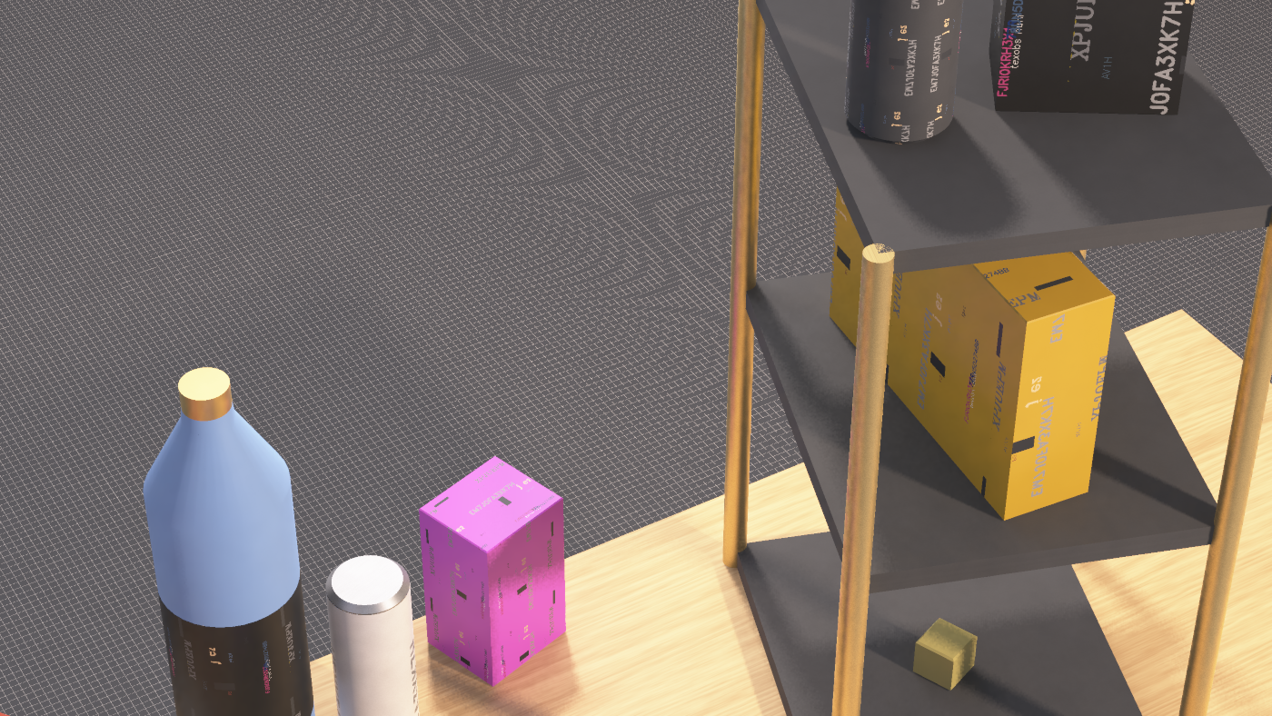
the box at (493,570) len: 15 cm
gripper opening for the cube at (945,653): 4 cm
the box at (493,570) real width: 9 cm
